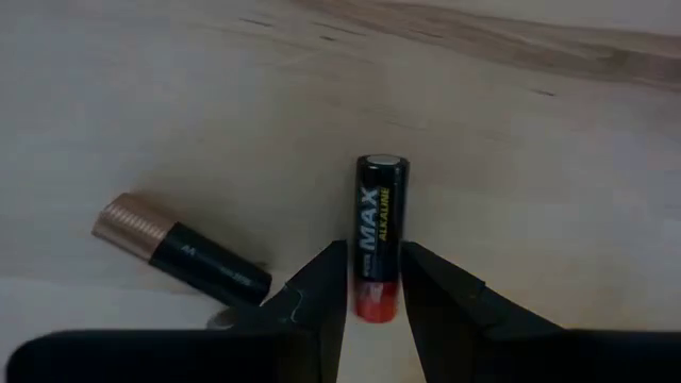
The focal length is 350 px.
Do you know how wide the battery at pixel x=381, y=168 is in millimetres?
Answer: 12 millimetres
